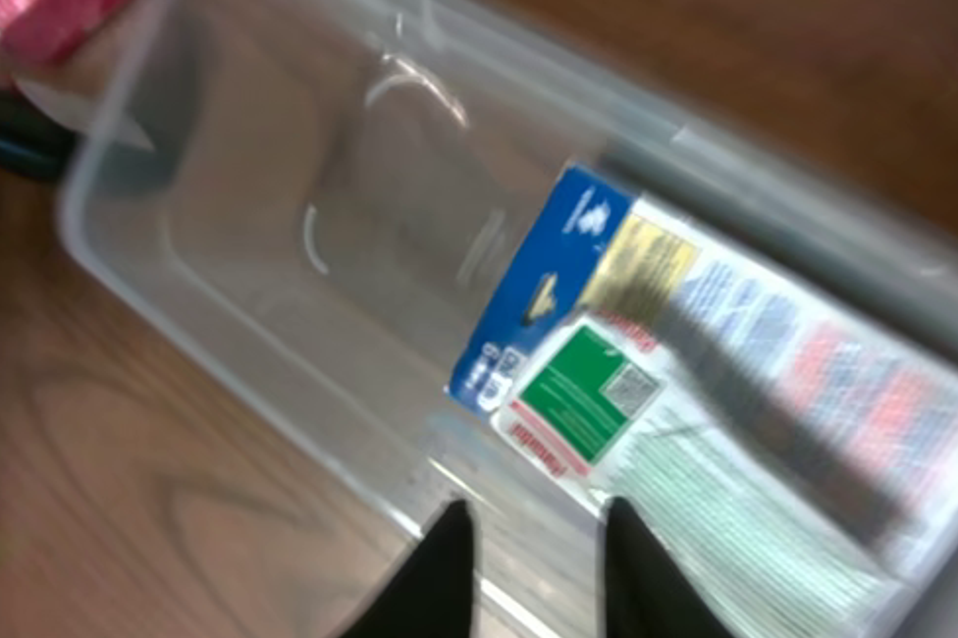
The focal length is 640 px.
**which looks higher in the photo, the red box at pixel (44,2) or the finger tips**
In the photo, the red box at pixel (44,2) appears higher than the finger tips.

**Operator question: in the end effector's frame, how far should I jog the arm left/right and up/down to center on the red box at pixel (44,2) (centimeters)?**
The in-plane displacement from the gripper axis to the red box at pixel (44,2) amounts to 23.8 cm to the left and 8.2 cm up.

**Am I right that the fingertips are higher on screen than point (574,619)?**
Yes.

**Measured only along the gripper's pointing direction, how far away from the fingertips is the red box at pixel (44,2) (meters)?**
The axial distance from the jaws to the red box at pixel (44,2) is 0.263 m.

